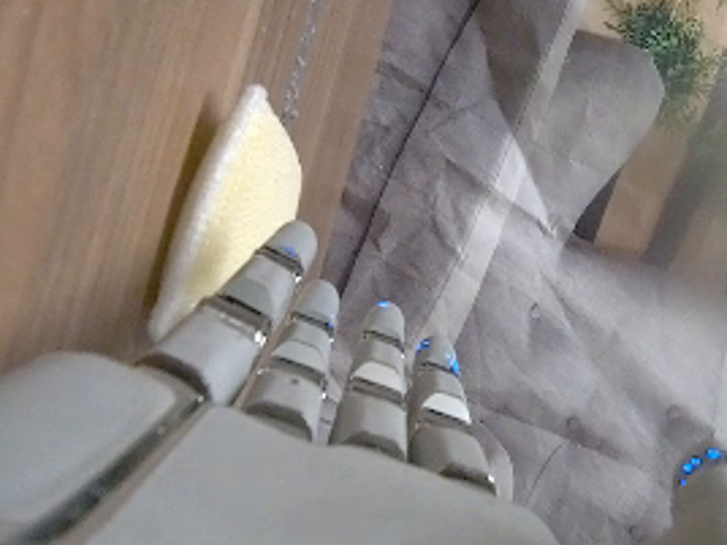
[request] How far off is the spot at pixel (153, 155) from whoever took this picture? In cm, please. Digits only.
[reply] 17.8
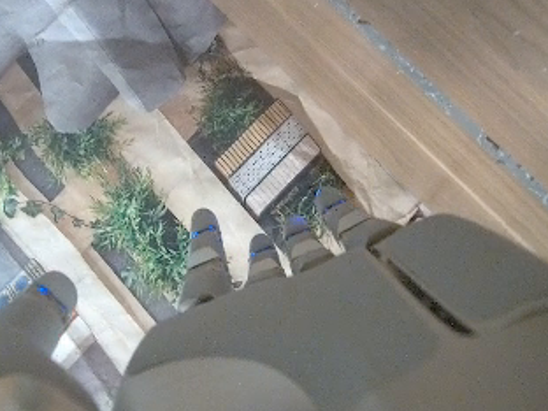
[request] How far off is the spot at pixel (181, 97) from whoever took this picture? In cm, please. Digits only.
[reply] 50.2
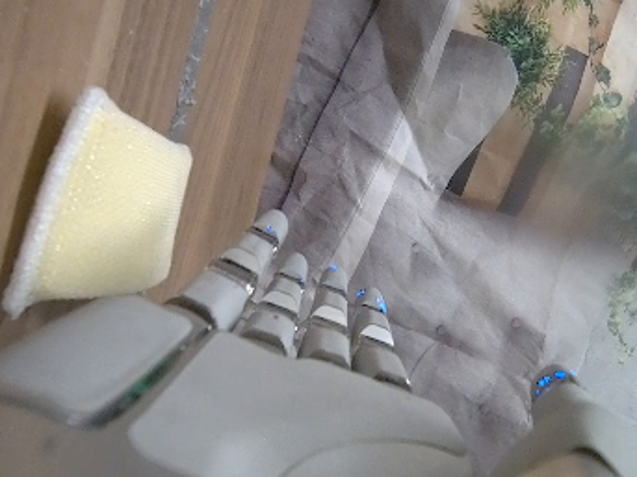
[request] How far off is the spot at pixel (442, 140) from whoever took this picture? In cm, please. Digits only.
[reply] 51.1
